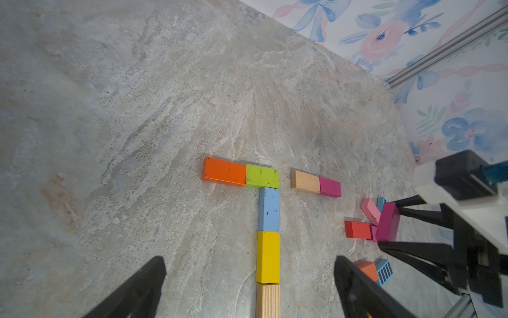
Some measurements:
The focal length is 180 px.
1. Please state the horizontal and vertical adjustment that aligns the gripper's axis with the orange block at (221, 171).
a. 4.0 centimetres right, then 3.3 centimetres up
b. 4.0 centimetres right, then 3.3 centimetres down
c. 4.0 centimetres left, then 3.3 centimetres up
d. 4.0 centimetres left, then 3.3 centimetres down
d
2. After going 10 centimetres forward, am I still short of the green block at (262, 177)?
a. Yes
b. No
a
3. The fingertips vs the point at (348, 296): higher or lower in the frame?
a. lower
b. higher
b
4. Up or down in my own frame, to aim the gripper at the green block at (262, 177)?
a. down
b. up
a
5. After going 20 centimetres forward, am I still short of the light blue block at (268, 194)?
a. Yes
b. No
b
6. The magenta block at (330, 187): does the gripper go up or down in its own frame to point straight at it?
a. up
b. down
b
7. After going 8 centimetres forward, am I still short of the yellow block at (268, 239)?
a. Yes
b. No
a
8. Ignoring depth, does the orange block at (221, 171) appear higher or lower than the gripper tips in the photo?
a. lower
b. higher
b
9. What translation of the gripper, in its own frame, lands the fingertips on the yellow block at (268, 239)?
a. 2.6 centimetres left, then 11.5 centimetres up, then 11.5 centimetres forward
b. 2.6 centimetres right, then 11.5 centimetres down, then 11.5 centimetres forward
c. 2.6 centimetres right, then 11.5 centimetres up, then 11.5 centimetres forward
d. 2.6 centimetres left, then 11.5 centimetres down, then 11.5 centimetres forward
b
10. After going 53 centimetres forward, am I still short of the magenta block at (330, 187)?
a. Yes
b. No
b
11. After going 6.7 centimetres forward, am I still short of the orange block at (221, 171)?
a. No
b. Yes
b
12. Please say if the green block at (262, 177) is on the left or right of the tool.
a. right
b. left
a
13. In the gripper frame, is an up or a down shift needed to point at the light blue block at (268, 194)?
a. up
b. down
b
